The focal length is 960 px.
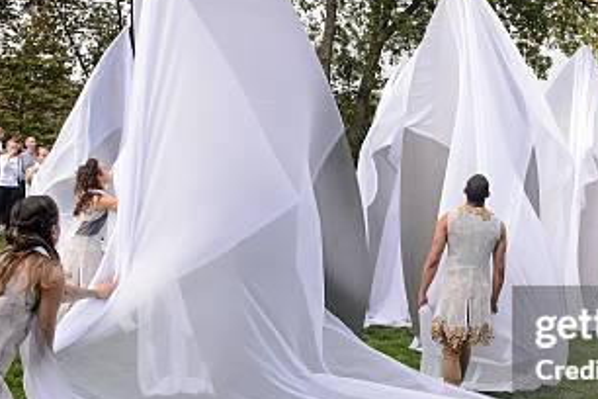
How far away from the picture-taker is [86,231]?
8.11m

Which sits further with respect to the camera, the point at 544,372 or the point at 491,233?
the point at 544,372

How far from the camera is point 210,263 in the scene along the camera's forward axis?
5.27 meters

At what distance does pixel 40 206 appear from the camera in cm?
444

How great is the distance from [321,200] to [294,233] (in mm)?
929

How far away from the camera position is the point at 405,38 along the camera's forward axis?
24.5 m

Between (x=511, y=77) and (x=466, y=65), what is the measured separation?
479 mm

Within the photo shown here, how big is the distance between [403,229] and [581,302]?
275cm

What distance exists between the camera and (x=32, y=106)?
111 feet

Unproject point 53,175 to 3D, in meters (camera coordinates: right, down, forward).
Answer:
(-2.94, -0.29, 12.01)

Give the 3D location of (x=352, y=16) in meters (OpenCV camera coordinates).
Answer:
(1.44, -4.84, 25.45)

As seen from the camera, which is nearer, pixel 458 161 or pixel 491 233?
pixel 491 233

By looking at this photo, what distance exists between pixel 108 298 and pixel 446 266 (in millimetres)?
3390

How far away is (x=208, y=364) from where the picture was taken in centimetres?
522

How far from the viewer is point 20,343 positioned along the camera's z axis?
14.7 feet

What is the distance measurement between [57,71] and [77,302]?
95.5 feet

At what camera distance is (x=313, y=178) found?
6354 millimetres

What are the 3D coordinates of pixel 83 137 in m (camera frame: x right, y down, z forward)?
(-2.55, -0.73, 11.78)

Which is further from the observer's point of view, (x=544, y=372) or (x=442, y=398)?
(x=544, y=372)

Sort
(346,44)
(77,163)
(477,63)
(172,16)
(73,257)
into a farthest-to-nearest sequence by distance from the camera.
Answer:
1. (346,44)
2. (77,163)
3. (477,63)
4. (73,257)
5. (172,16)

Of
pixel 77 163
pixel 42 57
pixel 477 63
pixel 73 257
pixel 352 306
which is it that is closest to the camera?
pixel 352 306

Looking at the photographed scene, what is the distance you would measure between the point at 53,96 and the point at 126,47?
74.8ft

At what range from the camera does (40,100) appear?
33.7 meters
